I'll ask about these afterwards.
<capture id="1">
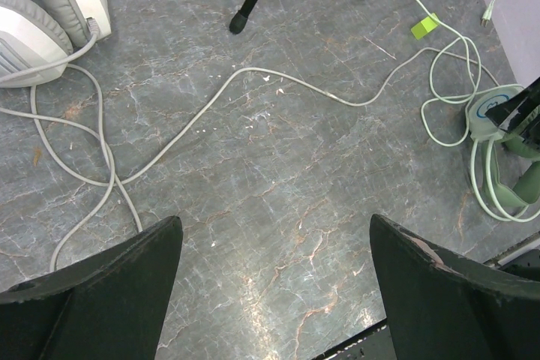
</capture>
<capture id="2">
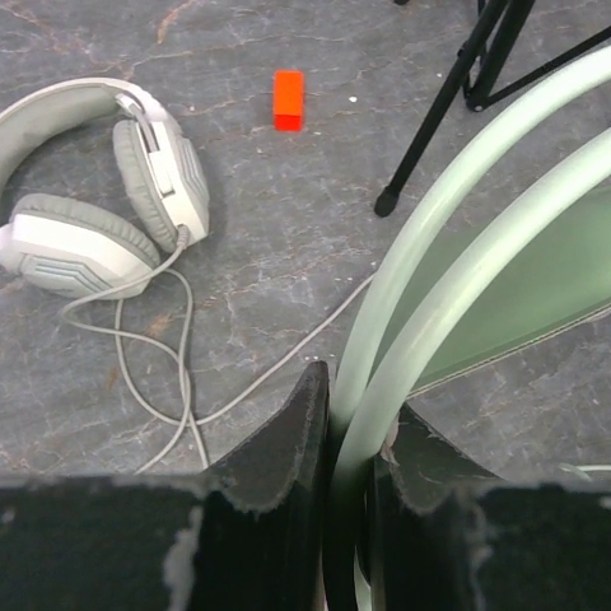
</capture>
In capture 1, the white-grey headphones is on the left.
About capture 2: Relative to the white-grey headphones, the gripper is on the right.
